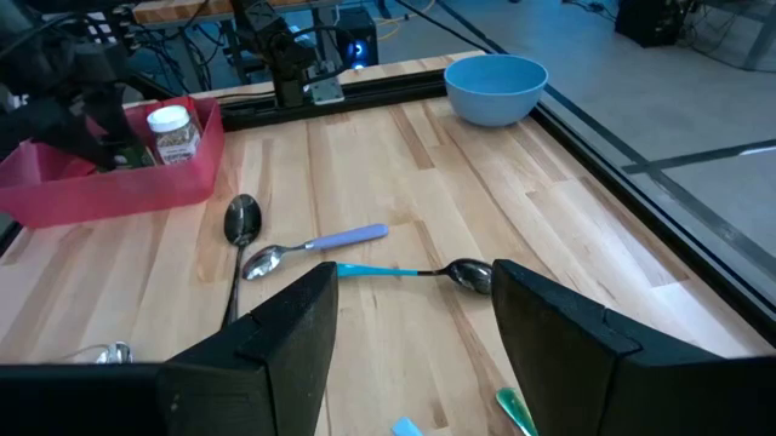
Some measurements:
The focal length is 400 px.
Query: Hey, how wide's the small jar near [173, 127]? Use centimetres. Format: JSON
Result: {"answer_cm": 5.0}
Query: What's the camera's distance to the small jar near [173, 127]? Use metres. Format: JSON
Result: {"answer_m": 0.467}
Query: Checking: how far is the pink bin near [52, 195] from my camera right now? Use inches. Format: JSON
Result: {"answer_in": 18.3}
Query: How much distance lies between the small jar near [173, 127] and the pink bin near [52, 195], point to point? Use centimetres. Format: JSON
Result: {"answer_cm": 16.6}
